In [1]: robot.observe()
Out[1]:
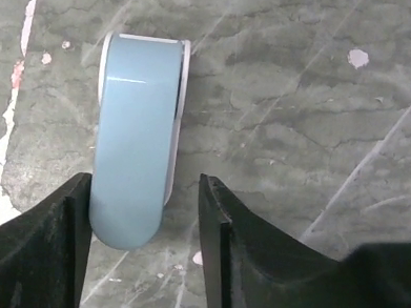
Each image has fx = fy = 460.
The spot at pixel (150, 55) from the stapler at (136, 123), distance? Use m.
approx. 0.02 metres
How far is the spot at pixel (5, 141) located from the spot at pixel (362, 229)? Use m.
approx. 0.14 metres
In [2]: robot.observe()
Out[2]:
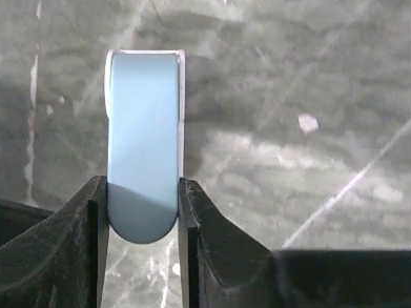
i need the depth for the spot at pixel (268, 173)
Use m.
approx. 0.19 metres
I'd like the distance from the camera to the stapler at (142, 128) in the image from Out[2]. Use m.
approx. 0.14 metres
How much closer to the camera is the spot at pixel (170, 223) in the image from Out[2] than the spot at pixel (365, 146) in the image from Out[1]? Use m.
0.03 metres
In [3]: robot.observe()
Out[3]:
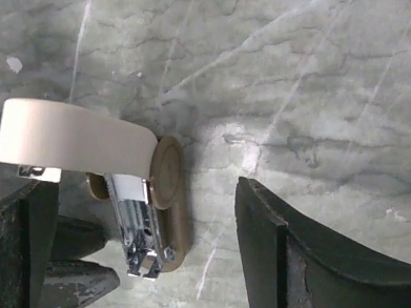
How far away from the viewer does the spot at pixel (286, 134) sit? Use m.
approx. 0.16 metres
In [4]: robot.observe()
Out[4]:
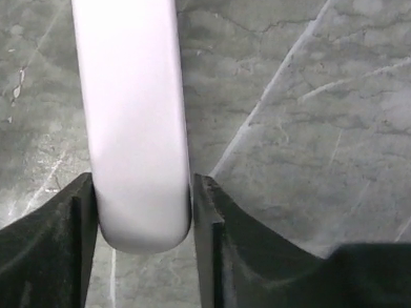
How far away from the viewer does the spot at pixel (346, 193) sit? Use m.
approx. 0.18 metres
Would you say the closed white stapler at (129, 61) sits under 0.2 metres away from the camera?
yes
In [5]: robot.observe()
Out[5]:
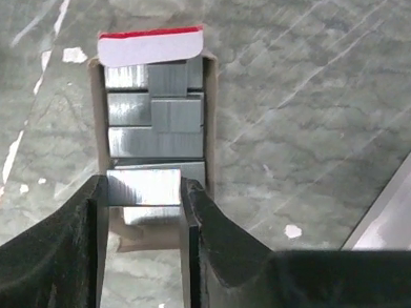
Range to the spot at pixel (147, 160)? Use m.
approx. 0.17 metres
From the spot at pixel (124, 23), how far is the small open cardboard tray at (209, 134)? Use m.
approx. 0.05 metres
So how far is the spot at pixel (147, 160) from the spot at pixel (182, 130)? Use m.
approx. 0.02 metres
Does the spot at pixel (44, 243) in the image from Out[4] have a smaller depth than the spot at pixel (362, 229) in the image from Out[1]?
yes
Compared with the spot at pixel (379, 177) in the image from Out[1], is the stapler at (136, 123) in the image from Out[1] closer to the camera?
yes
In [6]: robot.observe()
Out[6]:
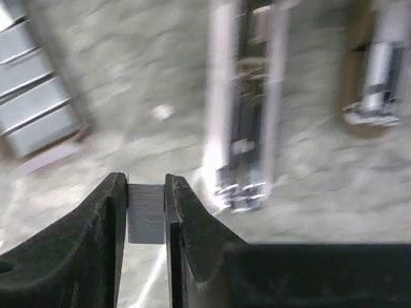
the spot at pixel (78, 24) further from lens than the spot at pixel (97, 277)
yes
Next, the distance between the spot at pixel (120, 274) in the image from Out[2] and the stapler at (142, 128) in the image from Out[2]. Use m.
approx. 0.12 metres
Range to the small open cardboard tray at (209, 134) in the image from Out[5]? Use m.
approx. 0.17 metres
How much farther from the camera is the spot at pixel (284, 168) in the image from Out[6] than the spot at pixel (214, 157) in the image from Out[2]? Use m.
0.03 metres
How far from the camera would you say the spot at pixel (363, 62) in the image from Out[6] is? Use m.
approx. 0.20 metres
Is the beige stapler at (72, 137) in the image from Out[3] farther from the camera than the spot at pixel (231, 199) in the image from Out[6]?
no
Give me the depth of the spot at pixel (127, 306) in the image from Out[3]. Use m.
approx. 0.22 metres
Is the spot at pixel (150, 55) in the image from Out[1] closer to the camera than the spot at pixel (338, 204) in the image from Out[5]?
yes
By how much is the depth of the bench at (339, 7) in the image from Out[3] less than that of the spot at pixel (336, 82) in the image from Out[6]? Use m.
0.08 metres
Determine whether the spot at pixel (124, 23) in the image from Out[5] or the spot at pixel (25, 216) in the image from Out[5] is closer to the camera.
the spot at pixel (124, 23) in the image from Out[5]
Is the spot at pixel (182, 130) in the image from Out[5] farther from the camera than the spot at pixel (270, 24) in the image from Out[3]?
yes
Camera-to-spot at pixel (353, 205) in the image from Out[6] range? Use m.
approx. 0.23 metres
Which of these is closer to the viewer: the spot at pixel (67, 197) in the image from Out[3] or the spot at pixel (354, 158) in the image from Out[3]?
the spot at pixel (354, 158) in the image from Out[3]
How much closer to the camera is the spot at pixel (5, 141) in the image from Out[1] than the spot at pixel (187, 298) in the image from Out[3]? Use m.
0.04 metres
